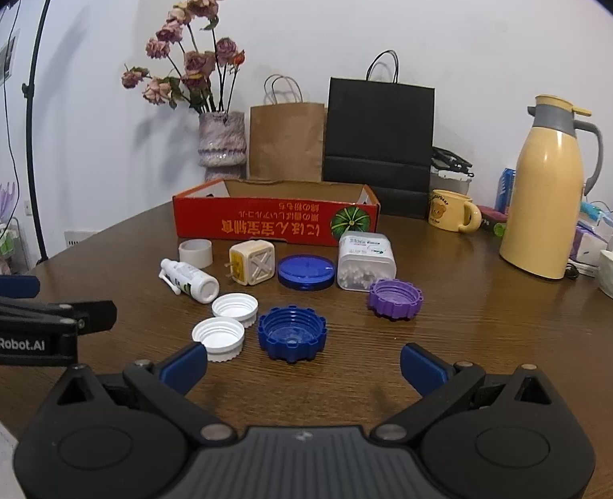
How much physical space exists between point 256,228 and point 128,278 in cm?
20.7

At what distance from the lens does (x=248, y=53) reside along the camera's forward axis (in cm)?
71.8

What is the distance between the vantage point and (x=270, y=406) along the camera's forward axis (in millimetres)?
171

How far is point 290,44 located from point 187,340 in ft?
2.642

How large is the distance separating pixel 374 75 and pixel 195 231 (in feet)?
2.025

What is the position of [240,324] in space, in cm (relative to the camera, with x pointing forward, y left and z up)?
(22.9, 5.3, -6.0)

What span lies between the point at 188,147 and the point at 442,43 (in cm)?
81.7

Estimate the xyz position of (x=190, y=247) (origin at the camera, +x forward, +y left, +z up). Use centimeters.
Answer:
(38.2, 15.7, 0.5)

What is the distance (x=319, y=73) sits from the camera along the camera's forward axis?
28.11 inches

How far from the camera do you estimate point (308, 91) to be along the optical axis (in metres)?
0.737

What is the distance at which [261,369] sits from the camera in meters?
0.204

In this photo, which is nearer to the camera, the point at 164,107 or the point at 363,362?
the point at 363,362

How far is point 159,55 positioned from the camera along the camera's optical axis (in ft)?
1.975

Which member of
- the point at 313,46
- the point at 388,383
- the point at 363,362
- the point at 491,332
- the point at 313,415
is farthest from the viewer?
the point at 313,46

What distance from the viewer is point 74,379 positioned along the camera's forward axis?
62 mm

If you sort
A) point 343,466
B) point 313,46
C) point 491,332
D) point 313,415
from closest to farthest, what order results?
point 343,466
point 313,415
point 491,332
point 313,46

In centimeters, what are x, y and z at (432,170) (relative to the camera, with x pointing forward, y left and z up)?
(65.0, -30.0, 19.2)

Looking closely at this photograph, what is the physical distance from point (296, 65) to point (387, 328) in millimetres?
750

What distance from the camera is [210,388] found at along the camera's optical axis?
0.182 meters

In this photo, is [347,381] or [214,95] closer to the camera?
[347,381]

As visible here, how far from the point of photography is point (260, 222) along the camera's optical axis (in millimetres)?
450

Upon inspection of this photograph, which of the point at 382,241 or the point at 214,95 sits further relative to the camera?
the point at 214,95

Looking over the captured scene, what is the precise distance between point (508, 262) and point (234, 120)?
69.5cm
